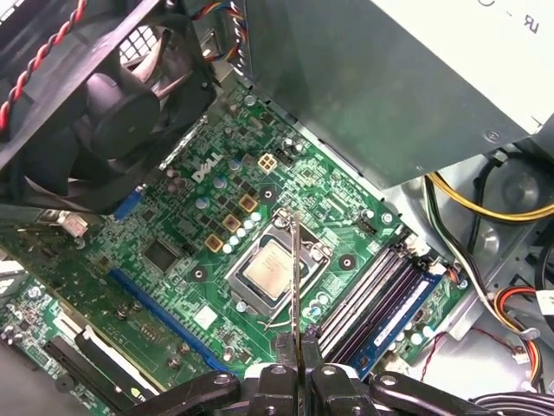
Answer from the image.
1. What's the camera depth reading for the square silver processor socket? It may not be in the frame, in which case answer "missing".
0.240 m
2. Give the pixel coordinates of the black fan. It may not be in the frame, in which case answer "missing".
(104, 105)
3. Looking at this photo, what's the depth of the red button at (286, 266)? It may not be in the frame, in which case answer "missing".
missing
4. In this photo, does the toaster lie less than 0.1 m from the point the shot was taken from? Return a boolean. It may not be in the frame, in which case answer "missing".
missing
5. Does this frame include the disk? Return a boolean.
false
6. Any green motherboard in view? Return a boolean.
true
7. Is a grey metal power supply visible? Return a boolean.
true
